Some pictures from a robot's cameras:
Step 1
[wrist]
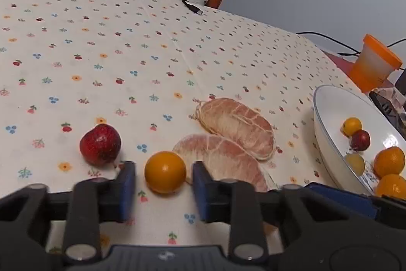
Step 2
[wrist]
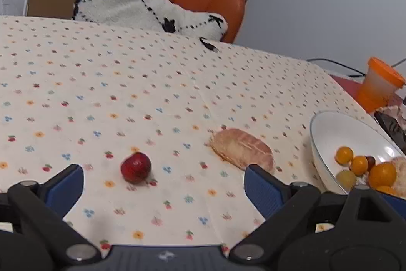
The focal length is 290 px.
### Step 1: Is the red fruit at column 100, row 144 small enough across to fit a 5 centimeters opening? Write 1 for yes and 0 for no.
1

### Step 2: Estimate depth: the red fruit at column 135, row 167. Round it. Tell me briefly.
The red fruit at column 135, row 167 is at a depth of 22 centimeters.

